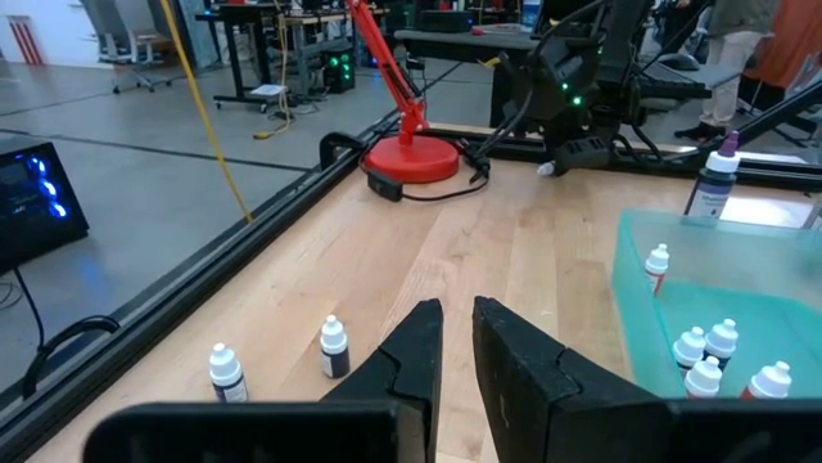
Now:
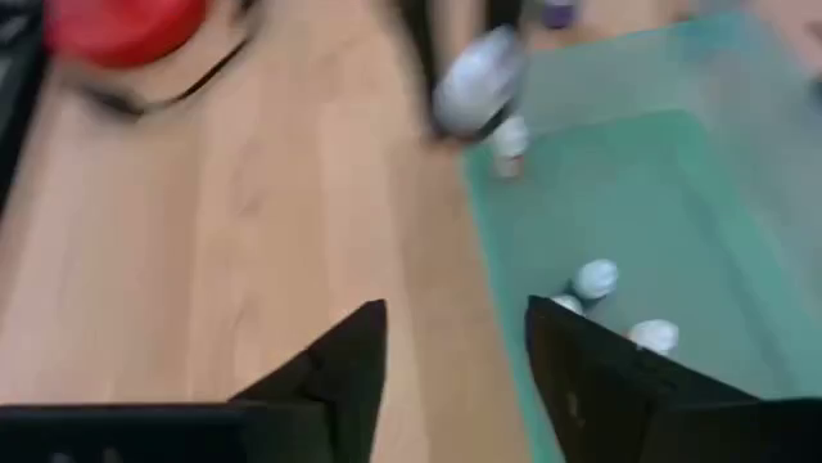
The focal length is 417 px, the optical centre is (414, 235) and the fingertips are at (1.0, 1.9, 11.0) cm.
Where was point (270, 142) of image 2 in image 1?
[479, 232]
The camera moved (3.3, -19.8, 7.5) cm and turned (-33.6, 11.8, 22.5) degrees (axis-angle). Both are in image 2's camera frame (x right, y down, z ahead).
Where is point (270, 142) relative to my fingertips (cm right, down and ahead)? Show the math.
In image 1: (479, 232)
Lens distortion: small
With the camera's turn undone = (479, 232) rotated by (33.6, -11.8, -22.5) degrees = (334, -52)
Disparity in y = -52 − 142 = -194 px
Pixels from centre = -52 − 235 = -287 px
Depth = (focal length × move down − pixels from centre × move ahead) / disparity = (417 × (-19.8) − (-287) × 7.5) / (-194) = (-8256.6 − (-2152.5)) / (-194) = -6104.1 / (-194) = 31.5 cm
Right of the camera = (x − centre x) × depth / focal length = (270 − 414) × 31.5 / 417 = -10.9 cm
Down from the camera = (y − centre y) × depth / focal length = (142 − 235) × 31.5 / 417 = -7.0 cm
Offset = (right, down, depth) − fingertips = (-10.9, -7.0, 31.5) − (1.0, 1.9, 11.0) = (-11.9, -8.9, 20.5) cm
Between the fingers? no
